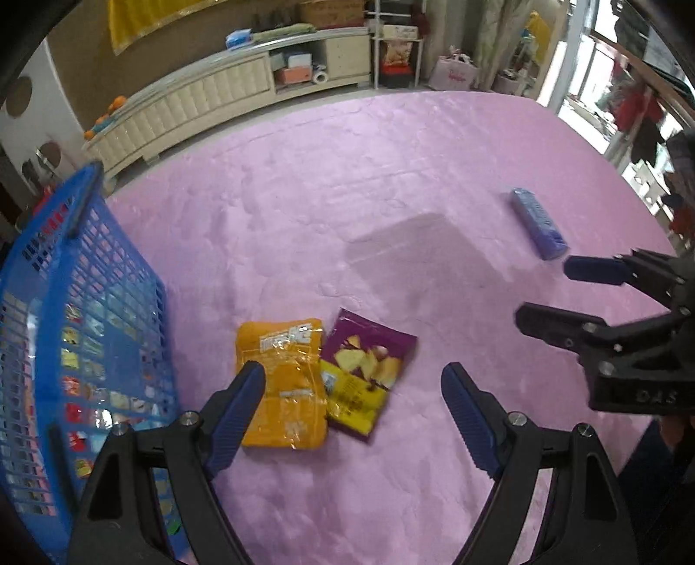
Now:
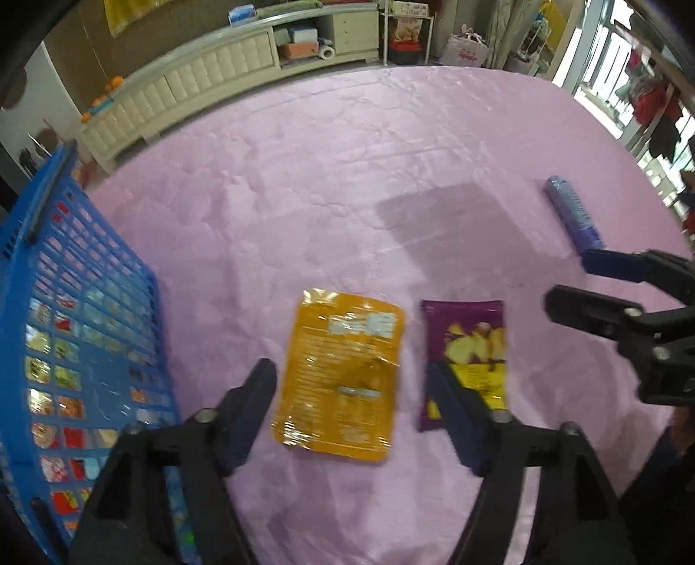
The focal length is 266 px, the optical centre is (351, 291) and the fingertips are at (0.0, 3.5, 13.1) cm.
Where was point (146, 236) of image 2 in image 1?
[154, 248]
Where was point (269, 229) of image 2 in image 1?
[262, 245]
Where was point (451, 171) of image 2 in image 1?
[420, 190]
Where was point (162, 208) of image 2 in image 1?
[167, 225]
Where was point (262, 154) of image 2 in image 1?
[256, 180]
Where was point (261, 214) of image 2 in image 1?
[255, 232]
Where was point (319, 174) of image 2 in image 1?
[304, 197]
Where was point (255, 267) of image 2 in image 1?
[249, 276]
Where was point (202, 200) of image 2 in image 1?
[204, 219]
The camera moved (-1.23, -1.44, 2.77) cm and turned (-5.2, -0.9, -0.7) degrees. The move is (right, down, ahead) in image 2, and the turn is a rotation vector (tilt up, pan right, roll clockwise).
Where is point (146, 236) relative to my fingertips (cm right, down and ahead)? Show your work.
Same point in image 1: (154, 248)
Lens distortion: too large to triangulate
Depth ≈ 17.2 cm
Right of the camera ≈ -17.4 cm
Down from the camera ≈ -4.7 cm
Offset = (right, down, depth) − fingertips = (-17.4, -4.7, 17.2) − (0.0, 3.5, 13.1) = (-17.4, -8.2, 4.1) cm
Between the fingers? no
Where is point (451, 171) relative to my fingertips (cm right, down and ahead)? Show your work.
Same point in image 1: (420, 190)
Lens distortion: too large to triangulate
Depth ≈ 18.2 cm
Right of the camera ≈ 7.8 cm
Down from the camera ≈ -9.4 cm
Offset = (right, down, depth) − fingertips = (7.8, -9.4, 18.2) − (0.0, 3.5, 13.1) = (7.8, -12.9, 5.1) cm
Between the fingers? no
